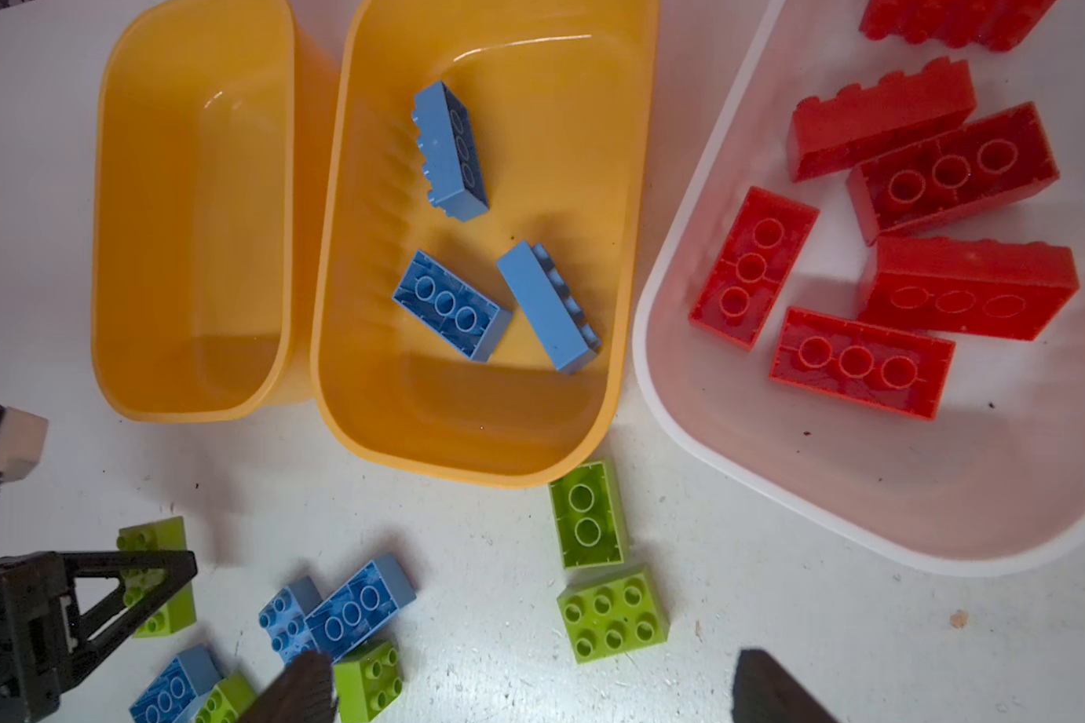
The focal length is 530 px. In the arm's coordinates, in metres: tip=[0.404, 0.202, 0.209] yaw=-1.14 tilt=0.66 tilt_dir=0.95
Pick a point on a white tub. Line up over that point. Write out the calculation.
White tub: at (861, 497)
Spot straight below the gripper: (655, 515)
Error right in the picture ≈ 0.095 m
Error up in the picture ≈ 0.013 m
Picture right, in the arm's axes = (cos(yaw), sin(yaw)) = (cos(-1.14), sin(-1.14)) = (0.418, -0.909)
Picture up, in the arm's axes = (-sin(yaw), cos(yaw)) = (0.909, 0.418)
Move = error right · picture right + error up · picture up = 0.095 · (0.418, -0.909) + 0.013 · (0.909, 0.418) = (0.052, -0.081) m
New position = tip + move = (0.404, 0.202) + (0.052, -0.081) = (0.456, 0.121) m
Length of the move = √(0.052² + (-0.081)²) = 0.096 m
Lined up before the move (within 0.02 m)? 0.096 ≥ 0.02, so no
